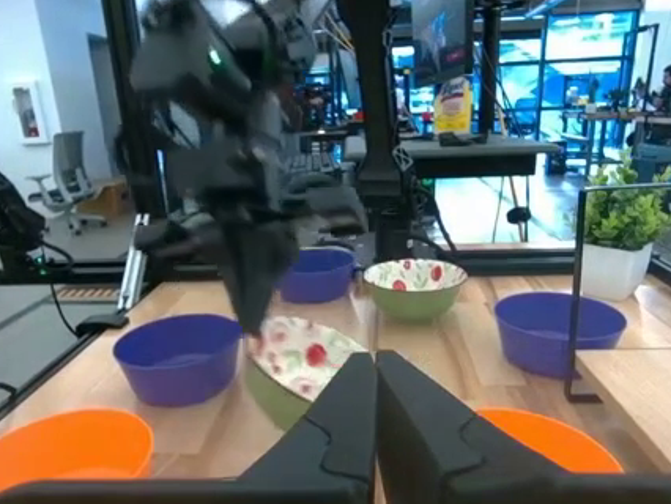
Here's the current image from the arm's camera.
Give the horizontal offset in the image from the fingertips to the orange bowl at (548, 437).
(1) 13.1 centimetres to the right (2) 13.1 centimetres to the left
1
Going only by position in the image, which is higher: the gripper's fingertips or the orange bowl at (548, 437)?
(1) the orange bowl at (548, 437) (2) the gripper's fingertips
2
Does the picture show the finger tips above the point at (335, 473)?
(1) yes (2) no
1
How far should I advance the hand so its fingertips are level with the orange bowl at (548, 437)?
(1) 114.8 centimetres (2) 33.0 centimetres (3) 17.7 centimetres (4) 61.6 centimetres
3
